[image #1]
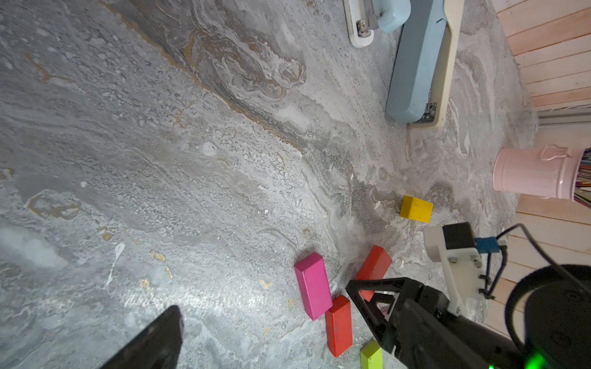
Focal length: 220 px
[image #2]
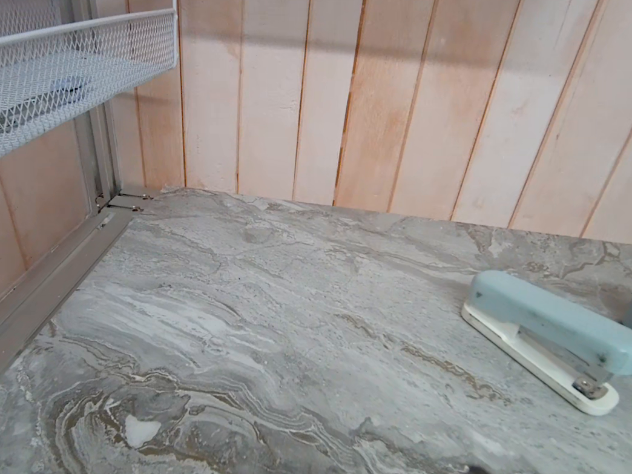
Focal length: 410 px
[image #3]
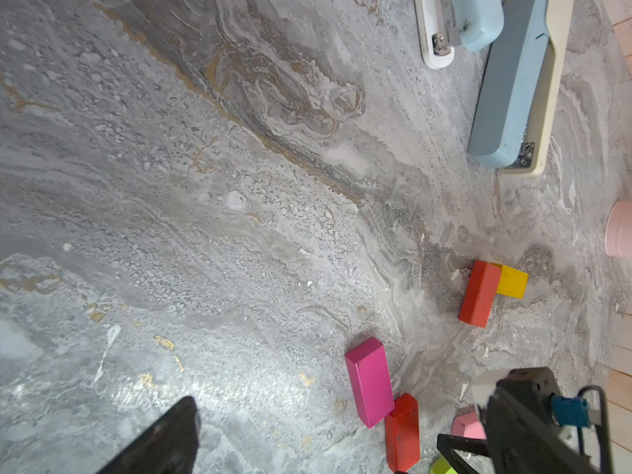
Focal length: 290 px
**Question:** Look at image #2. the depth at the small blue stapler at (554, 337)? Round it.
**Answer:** Its depth is about 28 cm.

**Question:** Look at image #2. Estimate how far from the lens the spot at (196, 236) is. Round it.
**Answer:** The camera is 39 cm from the spot at (196, 236).

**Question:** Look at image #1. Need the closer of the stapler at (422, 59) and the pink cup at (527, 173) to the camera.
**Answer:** The stapler is closer.

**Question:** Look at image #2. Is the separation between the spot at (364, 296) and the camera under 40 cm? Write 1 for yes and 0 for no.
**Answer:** 1

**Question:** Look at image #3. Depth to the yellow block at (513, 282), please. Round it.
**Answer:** It's roughly 29 cm from the lens.

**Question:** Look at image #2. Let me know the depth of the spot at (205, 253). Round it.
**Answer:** It's roughly 37 cm from the lens.

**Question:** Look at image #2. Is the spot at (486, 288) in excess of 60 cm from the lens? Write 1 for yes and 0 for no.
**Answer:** 0

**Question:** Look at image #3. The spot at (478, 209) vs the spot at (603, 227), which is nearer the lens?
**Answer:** The spot at (478, 209) is closer to the camera.

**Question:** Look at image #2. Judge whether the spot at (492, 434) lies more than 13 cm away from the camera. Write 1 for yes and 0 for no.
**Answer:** 1

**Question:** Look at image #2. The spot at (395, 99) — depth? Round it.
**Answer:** Roughly 44 cm.

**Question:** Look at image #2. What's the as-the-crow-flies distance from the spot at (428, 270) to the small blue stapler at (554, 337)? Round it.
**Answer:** Just about 12 cm.

